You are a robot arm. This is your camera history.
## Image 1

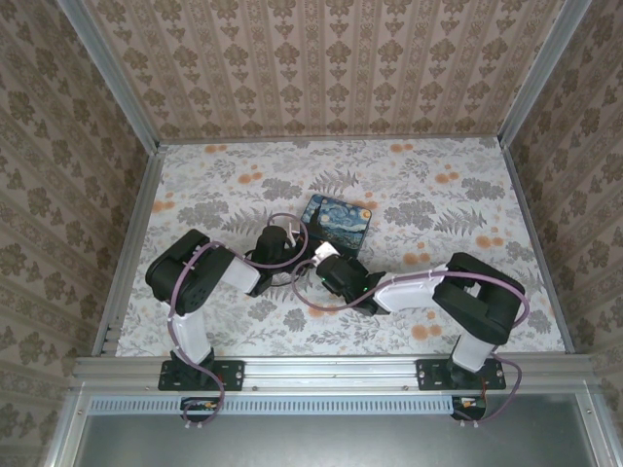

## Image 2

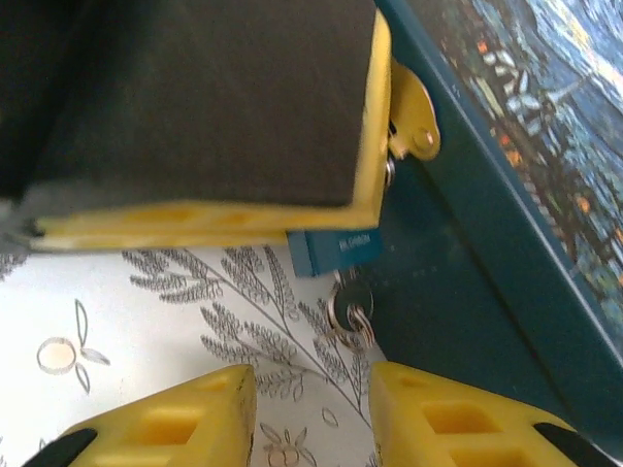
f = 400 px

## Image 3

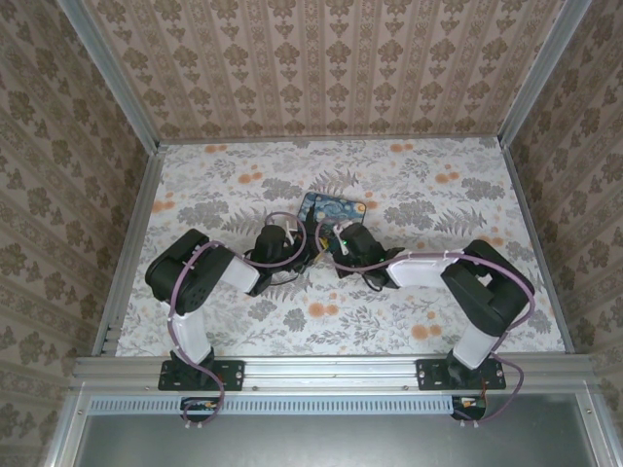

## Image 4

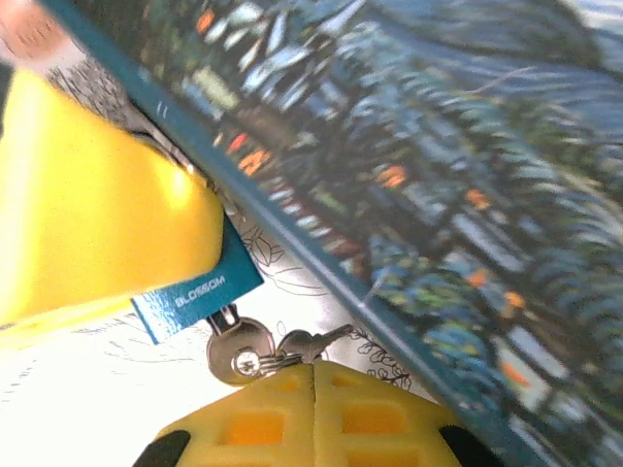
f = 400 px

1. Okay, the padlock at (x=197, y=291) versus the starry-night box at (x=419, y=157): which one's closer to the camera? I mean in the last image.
The starry-night box.
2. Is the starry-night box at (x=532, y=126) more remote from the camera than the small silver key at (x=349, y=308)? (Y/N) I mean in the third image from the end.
N.
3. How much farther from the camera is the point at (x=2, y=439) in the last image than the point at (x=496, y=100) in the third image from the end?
4.3 cm.
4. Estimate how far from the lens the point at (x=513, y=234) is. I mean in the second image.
7.4 cm.
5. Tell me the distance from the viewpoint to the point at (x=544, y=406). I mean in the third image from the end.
8.4 cm.
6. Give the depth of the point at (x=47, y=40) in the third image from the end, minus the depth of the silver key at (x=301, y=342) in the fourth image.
-8.2 cm.
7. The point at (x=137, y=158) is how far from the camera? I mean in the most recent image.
6.5 cm.
